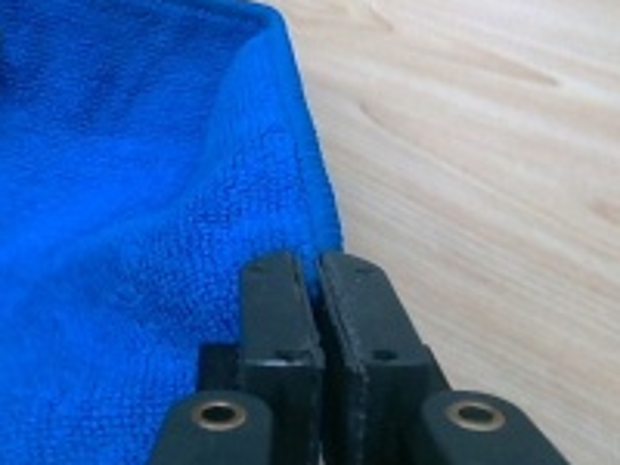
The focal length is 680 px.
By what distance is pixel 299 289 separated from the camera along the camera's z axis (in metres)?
0.094

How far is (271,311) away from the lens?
88 mm

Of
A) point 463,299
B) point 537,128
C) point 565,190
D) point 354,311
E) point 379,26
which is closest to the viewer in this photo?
point 354,311

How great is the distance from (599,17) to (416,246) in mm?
150

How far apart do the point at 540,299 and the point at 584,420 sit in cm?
3.9

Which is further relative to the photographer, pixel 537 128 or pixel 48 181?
pixel 537 128

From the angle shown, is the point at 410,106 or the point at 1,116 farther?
the point at 410,106

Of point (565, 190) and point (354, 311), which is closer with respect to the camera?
point (354, 311)

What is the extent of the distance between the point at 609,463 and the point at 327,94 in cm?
16.4

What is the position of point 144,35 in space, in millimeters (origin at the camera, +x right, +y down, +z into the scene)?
(-56, -66, 225)

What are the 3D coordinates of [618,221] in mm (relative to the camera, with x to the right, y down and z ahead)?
(98, -3, 225)

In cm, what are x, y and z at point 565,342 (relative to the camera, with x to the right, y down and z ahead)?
(7.1, 3.1, 19.6)

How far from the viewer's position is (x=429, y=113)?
0.262 m

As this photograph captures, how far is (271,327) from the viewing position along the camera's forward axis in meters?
0.084

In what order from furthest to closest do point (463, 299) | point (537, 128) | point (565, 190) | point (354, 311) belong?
point (537, 128)
point (565, 190)
point (463, 299)
point (354, 311)

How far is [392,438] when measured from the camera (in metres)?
0.076

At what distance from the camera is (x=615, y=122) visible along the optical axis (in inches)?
10.04

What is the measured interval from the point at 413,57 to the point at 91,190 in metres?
0.144

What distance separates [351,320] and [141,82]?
0.556ft

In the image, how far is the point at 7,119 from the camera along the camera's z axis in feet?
0.721

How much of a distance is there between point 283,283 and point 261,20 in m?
0.154

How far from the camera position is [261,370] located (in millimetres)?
76

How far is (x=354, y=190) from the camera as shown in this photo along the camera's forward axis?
237 millimetres
